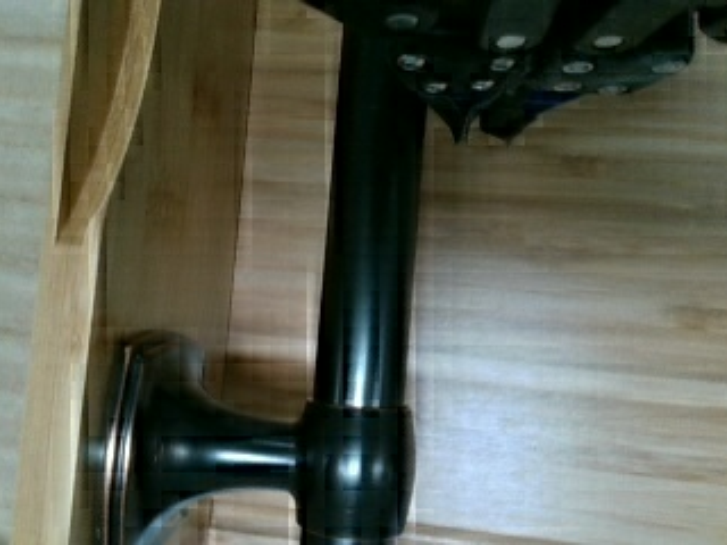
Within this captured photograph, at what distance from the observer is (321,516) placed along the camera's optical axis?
0.486 feet

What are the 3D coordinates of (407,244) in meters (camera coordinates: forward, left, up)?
(0.159, -0.010, 0.006)

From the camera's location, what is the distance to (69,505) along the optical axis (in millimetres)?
129

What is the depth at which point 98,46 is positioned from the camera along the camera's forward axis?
14.3 cm

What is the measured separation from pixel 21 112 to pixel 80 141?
11.2cm

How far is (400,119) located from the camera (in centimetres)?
15.8

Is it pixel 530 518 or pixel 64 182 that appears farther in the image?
pixel 530 518

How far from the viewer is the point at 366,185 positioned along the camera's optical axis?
0.512 feet

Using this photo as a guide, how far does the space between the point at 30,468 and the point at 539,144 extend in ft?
0.540

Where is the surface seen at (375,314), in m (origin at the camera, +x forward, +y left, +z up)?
(0.154, -0.003, -0.009)

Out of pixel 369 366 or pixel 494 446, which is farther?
pixel 494 446

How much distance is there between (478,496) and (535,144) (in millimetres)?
109

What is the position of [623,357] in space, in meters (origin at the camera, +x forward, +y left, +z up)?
(0.210, -0.077, -0.025)

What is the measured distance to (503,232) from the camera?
0.711ft

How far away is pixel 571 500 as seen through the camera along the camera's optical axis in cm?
20.9

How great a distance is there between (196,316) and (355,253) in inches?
2.35

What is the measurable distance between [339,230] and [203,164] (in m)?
0.055

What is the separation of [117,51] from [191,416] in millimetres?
79

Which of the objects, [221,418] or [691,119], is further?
[691,119]

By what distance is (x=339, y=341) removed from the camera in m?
0.154

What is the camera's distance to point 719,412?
0.677 ft
